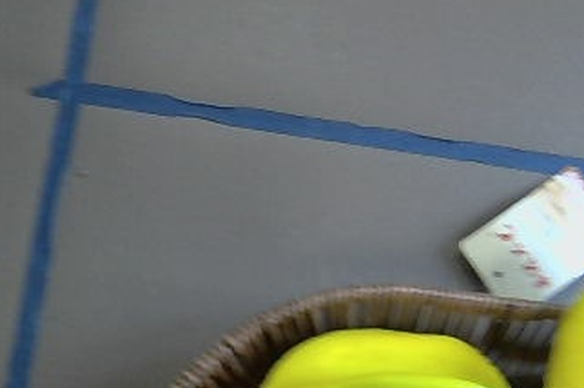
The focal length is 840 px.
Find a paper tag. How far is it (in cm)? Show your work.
Location: (534, 249)
Edge pixels: (516, 204), (570, 281)
Size in the image = sqrt((570 - 516)^2 + (281 - 204)^2) = 94 px
Real size: about 4.3 cm
Distance = focal length * real size / size in the image = 840 * 4.3 / 94 = 38.4 cm
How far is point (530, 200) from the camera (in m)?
0.39
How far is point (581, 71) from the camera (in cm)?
40.5
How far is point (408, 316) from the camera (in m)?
0.34
